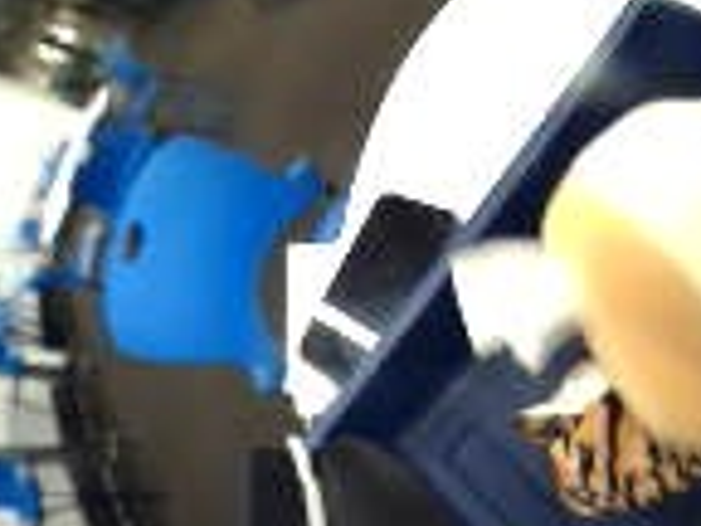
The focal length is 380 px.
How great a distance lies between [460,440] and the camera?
0.852 ft

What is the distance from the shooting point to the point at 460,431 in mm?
263

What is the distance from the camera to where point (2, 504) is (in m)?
0.895

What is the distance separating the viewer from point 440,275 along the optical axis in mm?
214

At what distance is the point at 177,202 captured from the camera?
740 mm

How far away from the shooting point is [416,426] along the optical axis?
0.908 ft

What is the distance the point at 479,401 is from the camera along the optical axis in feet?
0.863

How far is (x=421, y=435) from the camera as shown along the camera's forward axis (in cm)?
27.5

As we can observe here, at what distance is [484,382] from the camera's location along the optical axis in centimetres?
26.6
